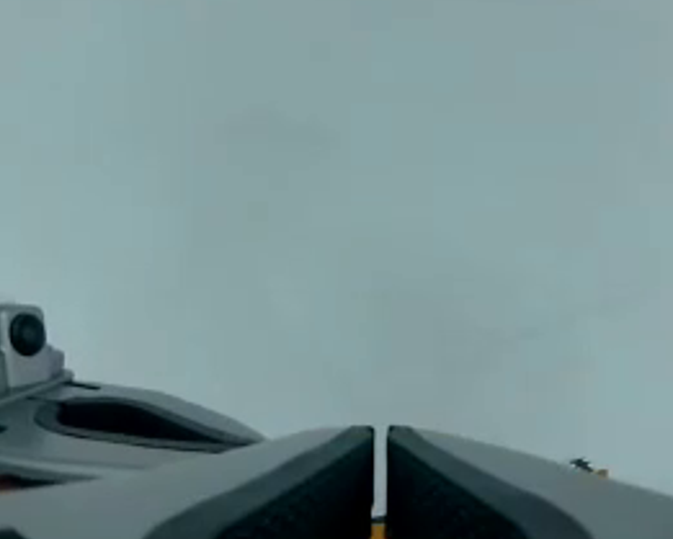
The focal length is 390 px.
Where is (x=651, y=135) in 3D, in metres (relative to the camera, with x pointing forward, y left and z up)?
(0.725, -0.755, 0.319)

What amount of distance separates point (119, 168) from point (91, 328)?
0.31m

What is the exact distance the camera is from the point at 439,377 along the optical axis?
2.352ft

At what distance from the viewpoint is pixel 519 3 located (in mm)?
722

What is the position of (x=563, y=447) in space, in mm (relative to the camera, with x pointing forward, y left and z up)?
(709, -471, -389)

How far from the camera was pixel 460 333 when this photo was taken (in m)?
0.72

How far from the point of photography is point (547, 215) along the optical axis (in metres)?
0.72

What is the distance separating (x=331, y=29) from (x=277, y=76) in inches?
5.99

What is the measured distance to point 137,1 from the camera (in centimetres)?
70.4

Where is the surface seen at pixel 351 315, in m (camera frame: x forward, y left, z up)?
(0.713, -0.027, -0.086)

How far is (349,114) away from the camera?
2.341 feet

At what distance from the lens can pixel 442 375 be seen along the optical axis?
71.7 cm

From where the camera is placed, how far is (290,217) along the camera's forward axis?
711mm

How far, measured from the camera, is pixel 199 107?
0.71 meters

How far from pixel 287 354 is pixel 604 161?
79.0 cm

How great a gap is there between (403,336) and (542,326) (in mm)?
290

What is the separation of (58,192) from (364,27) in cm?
71.0

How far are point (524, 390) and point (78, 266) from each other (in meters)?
0.92
